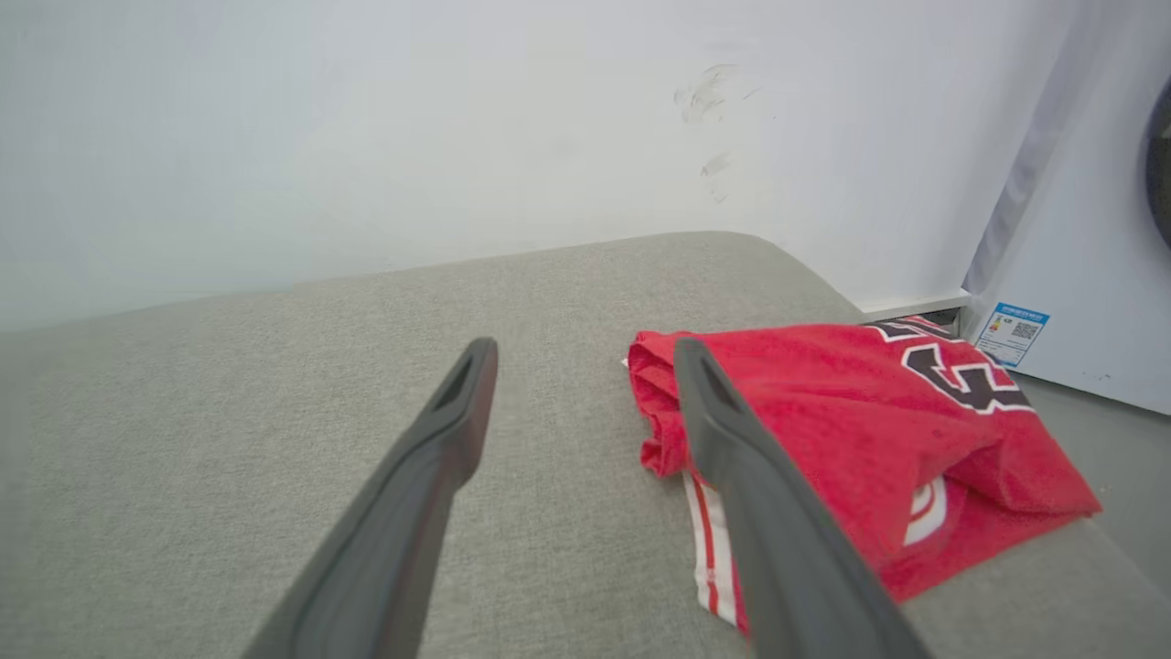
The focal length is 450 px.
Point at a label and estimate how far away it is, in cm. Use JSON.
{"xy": [1011, 333], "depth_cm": 70.0}
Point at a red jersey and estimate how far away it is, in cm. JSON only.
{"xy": [851, 430], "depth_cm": 18.6}
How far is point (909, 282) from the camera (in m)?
0.778
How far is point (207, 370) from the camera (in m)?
0.319
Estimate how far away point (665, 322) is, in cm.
33.5
